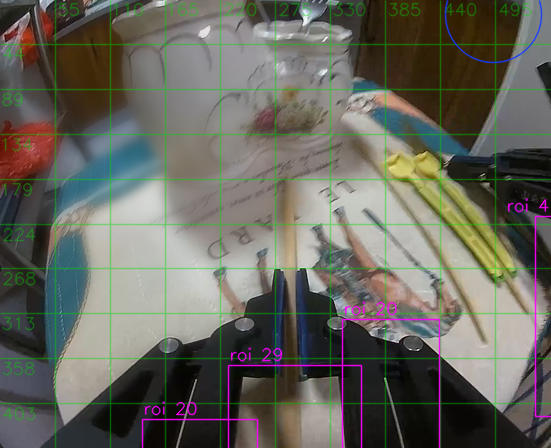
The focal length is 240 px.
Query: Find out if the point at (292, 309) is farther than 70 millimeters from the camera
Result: Yes.
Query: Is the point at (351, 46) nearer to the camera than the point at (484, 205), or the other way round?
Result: point at (484, 205)
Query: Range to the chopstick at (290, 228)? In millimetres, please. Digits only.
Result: 151
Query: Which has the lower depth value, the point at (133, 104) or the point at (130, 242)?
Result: point at (133, 104)
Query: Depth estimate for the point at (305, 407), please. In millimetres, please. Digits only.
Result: 91
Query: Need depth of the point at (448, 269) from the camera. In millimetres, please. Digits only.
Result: 128
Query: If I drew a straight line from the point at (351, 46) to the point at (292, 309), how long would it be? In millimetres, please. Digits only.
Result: 731
